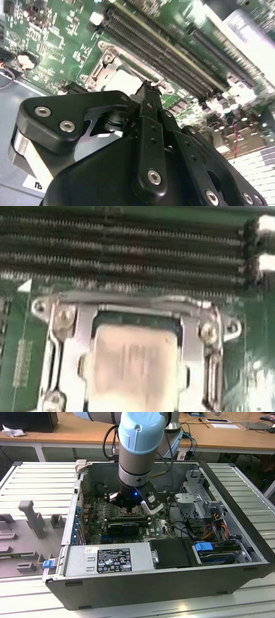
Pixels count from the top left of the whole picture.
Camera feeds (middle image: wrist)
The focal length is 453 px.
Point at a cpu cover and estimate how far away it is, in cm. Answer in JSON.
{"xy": [194, 311], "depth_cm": 21.8}
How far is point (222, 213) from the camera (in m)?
0.237
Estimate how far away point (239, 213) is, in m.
0.237
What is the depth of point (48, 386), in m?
0.207
